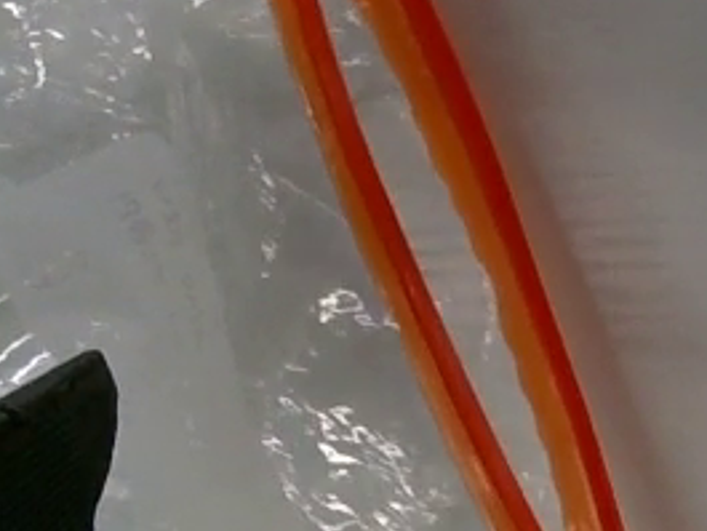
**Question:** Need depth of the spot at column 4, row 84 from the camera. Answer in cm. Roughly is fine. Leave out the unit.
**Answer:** 18

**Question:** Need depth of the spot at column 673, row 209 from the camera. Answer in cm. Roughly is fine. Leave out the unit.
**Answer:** 16

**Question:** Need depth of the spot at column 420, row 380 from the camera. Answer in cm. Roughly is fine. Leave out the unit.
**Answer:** 18

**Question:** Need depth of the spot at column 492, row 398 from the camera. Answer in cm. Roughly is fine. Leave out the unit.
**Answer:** 19

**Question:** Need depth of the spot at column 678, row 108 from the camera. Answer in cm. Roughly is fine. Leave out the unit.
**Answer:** 16

